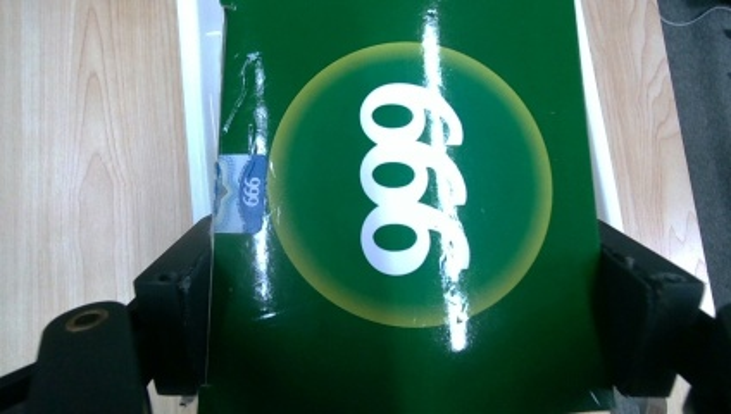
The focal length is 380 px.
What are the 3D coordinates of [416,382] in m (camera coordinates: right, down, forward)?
(0.010, 0.034, 0.072)

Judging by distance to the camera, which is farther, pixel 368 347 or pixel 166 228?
pixel 166 228

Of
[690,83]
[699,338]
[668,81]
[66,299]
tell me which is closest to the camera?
[699,338]

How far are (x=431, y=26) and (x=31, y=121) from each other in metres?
0.30

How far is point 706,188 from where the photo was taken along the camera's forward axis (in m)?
1.04

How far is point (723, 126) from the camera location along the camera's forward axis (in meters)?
1.07

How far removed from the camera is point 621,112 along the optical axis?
0.32 m

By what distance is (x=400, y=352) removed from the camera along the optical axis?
7.3 cm

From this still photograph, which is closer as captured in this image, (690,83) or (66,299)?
(66,299)

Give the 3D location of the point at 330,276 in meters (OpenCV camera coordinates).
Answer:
(-0.007, 0.014, 0.074)

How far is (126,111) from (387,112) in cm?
26.3

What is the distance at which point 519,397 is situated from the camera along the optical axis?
7.3cm

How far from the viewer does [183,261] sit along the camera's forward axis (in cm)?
7.0

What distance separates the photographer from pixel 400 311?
0.241ft

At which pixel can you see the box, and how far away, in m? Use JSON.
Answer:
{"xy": [406, 207], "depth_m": 0.076}

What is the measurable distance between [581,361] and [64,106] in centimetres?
33.4

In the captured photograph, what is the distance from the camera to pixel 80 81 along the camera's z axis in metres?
0.27
